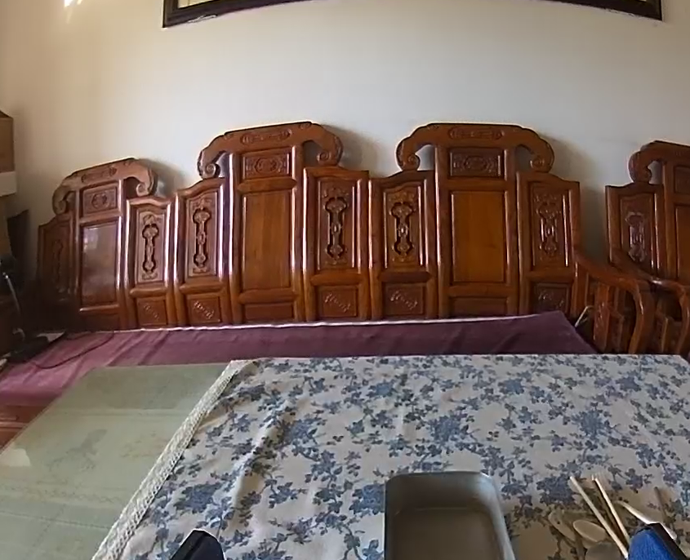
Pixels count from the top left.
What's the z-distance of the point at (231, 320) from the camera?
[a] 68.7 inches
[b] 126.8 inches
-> [a] 68.7 inches
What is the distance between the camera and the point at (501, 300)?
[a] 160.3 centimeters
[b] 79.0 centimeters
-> [a] 160.3 centimeters
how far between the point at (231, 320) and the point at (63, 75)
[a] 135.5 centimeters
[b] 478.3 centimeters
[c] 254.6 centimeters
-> [a] 135.5 centimeters
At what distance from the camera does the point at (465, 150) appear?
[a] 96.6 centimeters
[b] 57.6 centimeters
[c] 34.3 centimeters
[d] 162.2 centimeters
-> [d] 162.2 centimeters
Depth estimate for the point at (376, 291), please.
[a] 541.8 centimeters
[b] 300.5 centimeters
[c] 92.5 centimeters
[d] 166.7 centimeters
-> [d] 166.7 centimeters
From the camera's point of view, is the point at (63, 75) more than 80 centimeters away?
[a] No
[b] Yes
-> [b] Yes
